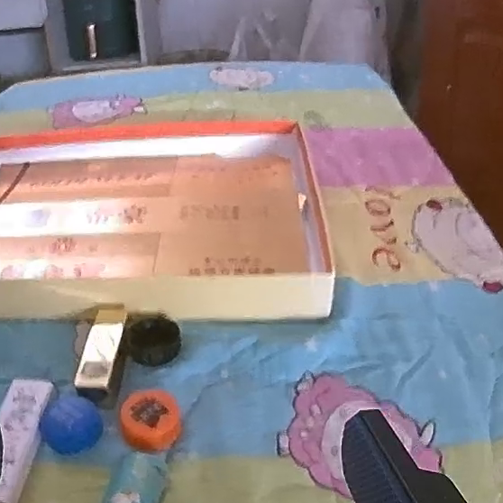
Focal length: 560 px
> In terms of the image's left and right, which way does the blue cap near column 68, row 423 go to reach the orange cap near column 149, row 415?
right
> Does the orange cap near column 149, row 415 measure wider than 50 mm? Return a boolean.
false
